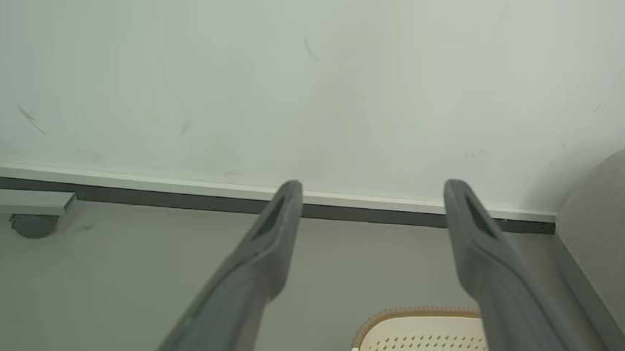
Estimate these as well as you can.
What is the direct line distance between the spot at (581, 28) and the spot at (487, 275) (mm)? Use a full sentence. In the real scene, the spot at (581, 28) and the spot at (487, 275) are separated by 718 millimeters, point to point.
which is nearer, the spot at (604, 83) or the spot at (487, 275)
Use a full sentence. Of the spot at (604, 83) and the spot at (487, 275), the lower depth value goes to the spot at (487, 275).
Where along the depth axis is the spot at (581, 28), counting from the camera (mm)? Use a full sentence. From the viewpoint of this photo, the spot at (581, 28) is 566 millimeters away.
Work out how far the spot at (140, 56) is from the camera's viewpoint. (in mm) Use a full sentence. From the lens, the spot at (140, 56) is about 624 millimeters away.
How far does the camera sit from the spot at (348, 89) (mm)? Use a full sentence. In camera coordinates, the spot at (348, 89) has a depth of 643 millimeters.
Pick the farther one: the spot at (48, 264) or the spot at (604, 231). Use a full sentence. Between the spot at (48, 264) and the spot at (604, 231), the more distant from the lens is the spot at (48, 264).
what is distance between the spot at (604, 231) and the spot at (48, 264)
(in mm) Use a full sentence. The straight-line distance between the spot at (604, 231) and the spot at (48, 264) is 965 millimeters.
